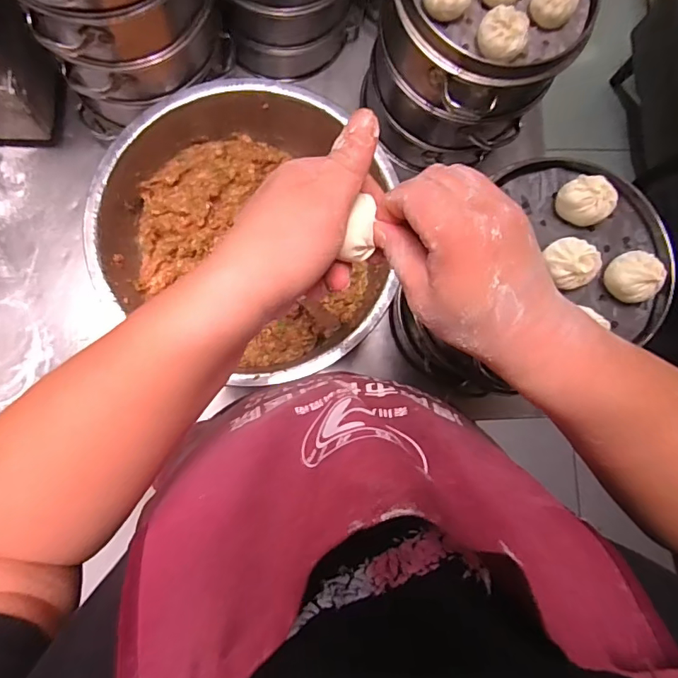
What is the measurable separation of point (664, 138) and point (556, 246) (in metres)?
1.469

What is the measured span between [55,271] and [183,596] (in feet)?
1.850

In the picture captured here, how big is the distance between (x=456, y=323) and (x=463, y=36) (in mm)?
334

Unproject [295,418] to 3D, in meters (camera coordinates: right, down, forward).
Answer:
(-0.031, 0.056, 0.332)

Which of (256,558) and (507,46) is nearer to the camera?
(256,558)

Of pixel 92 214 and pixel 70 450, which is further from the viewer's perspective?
pixel 92 214

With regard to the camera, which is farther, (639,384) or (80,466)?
(639,384)

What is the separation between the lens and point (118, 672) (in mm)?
165

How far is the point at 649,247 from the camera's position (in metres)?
0.442

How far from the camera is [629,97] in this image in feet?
5.652

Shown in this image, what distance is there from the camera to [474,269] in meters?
0.241

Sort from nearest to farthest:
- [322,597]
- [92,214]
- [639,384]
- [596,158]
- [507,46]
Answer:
1. [322,597]
2. [639,384]
3. [507,46]
4. [92,214]
5. [596,158]

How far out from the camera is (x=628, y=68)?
5.655ft

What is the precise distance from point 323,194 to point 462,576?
0.197 m

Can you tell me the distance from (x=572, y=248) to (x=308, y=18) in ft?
1.523

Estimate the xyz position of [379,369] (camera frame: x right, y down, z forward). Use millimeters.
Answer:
(53, 41, 642)

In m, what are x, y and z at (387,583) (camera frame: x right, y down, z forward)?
(0.022, 0.113, 0.219)

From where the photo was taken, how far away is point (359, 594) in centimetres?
20.8

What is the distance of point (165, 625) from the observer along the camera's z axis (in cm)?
18.1

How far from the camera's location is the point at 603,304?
0.431m

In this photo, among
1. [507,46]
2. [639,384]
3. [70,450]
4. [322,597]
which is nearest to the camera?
[322,597]

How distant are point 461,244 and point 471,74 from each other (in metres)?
0.291

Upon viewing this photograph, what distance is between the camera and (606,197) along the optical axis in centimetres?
40.7
